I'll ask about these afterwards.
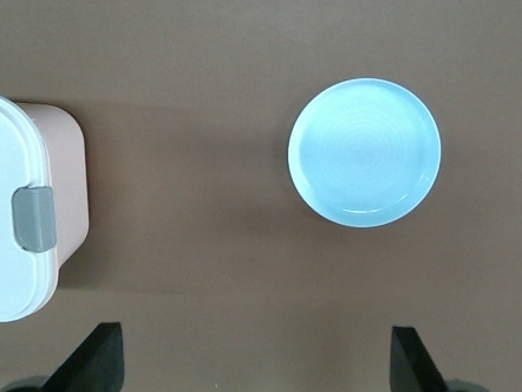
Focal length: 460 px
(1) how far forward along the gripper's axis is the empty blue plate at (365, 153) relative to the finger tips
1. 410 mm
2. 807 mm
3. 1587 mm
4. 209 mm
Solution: 1
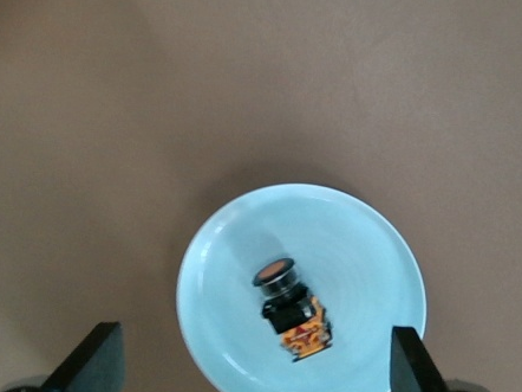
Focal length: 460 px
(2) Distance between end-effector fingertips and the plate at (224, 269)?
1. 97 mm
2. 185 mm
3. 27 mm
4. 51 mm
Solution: 2
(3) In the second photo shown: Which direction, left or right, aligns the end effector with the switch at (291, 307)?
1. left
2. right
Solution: 2
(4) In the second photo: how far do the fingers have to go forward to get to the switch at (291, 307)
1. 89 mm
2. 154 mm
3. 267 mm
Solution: 2
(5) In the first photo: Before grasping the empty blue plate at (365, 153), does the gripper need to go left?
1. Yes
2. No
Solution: 2
